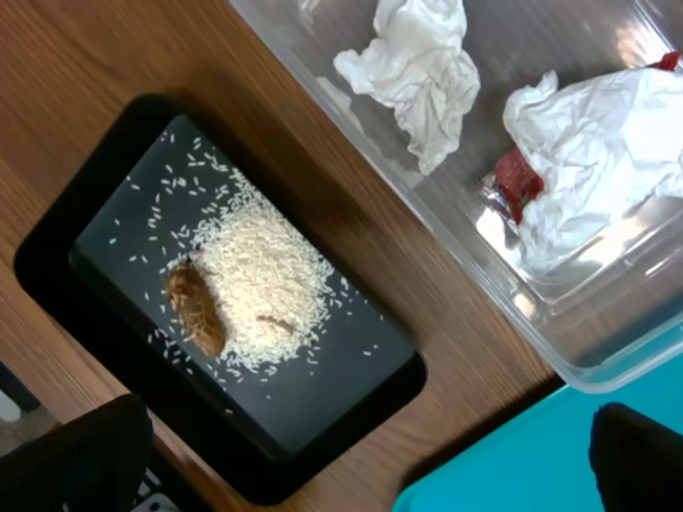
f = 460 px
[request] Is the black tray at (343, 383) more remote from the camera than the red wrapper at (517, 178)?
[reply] yes
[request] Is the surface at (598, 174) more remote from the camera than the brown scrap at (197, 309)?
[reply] no
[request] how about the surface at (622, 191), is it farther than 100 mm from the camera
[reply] yes
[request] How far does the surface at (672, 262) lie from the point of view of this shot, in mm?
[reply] around 295 mm
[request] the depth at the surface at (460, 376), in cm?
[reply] around 34.6 cm
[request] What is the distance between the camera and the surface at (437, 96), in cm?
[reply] around 28.1 cm
